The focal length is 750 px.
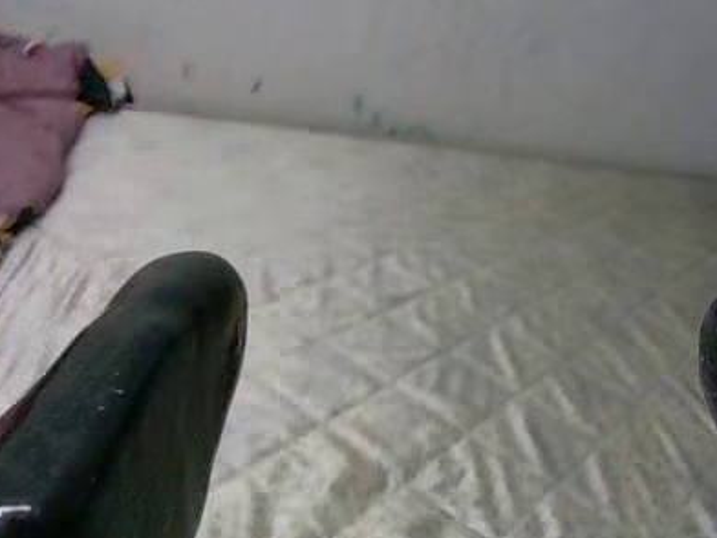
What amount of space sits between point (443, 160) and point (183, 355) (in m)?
1.283

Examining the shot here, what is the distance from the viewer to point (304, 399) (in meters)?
0.722

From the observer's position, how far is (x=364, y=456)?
2.178 feet

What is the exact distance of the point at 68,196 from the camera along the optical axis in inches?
40.35

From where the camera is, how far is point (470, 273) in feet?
3.208

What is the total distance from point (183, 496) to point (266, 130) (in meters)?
1.294

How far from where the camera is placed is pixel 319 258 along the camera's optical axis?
0.961m

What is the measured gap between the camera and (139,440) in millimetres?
70

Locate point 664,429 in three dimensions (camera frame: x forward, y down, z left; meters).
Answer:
(0.744, 0.166, -0.316)

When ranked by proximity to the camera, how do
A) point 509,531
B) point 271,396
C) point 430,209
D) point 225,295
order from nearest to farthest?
1. point 225,295
2. point 509,531
3. point 271,396
4. point 430,209

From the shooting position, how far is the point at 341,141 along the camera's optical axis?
1338 mm

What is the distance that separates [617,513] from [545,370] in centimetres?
20.2

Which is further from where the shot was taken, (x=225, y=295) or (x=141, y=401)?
(x=225, y=295)

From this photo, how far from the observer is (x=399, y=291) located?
91.3 cm

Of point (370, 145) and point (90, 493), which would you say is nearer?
point (90, 493)

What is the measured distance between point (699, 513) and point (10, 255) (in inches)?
30.74

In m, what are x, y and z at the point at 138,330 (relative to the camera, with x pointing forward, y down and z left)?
(0.079, 0.006, 0.023)

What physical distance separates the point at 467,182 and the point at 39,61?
2.341 feet

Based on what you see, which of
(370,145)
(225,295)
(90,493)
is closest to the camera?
(90,493)

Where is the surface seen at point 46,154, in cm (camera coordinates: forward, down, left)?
(105.9, -15.8, 42.5)

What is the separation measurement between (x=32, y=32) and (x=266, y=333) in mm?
818

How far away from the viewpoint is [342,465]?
0.653 meters

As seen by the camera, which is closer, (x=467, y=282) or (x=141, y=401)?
(x=141, y=401)
